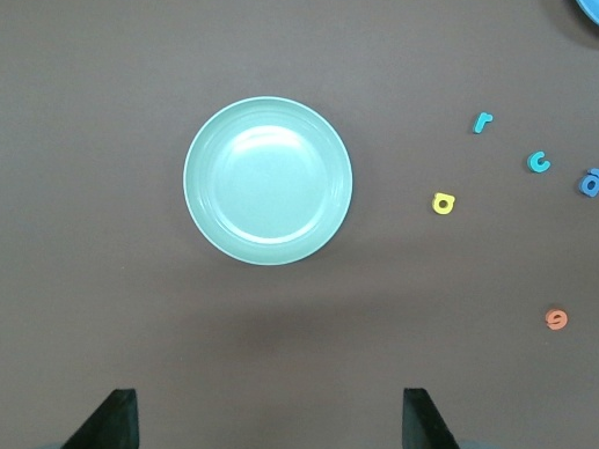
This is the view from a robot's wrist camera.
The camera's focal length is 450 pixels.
- Sideways distance, fingertips to the green plate @ <268, 181>?
- 29 mm to the left.
- Would the jaws have to travel up or down in the wrist-cam image to be aimed directly at the green plate @ <268, 181>?
- Up.
- How far must the jaws travel forward to reach the level of the green plate @ <268, 181>?
- ~390 mm.
